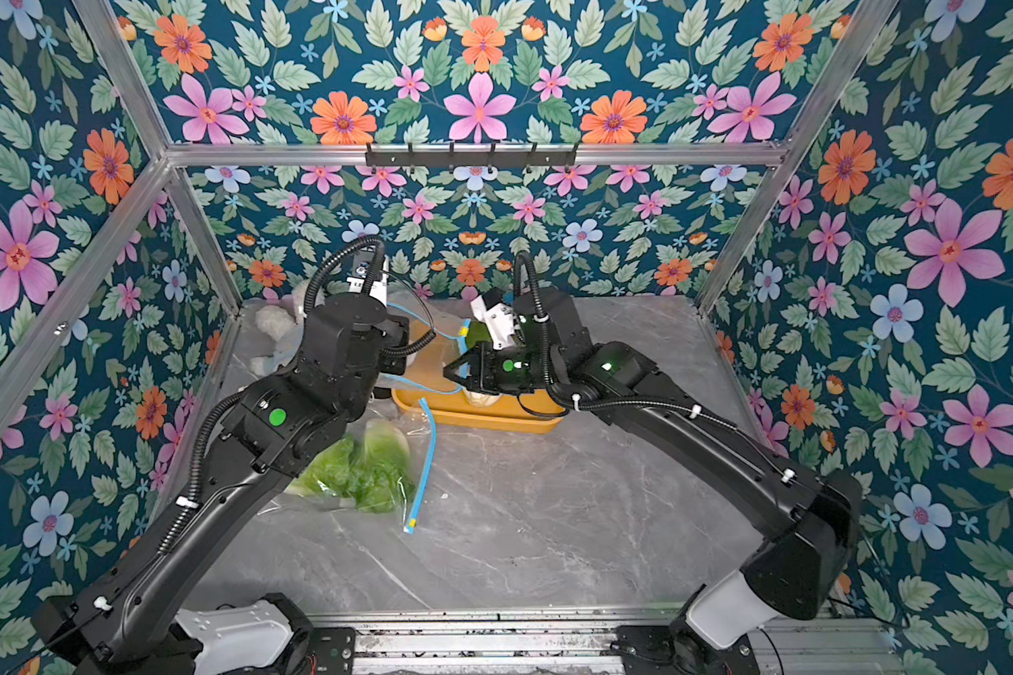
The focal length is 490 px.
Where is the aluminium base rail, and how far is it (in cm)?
(499, 655), 76.2 cm
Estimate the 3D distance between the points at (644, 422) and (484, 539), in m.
0.47
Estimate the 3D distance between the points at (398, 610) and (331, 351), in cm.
57.4
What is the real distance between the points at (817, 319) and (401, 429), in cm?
79.9
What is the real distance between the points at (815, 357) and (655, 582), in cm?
51.0
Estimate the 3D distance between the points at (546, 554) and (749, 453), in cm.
47.9
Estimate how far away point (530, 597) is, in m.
0.81
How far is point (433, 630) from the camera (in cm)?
78.5
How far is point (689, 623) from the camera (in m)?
0.64
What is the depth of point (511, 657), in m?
0.76
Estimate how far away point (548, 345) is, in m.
0.56
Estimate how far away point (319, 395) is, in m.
0.46
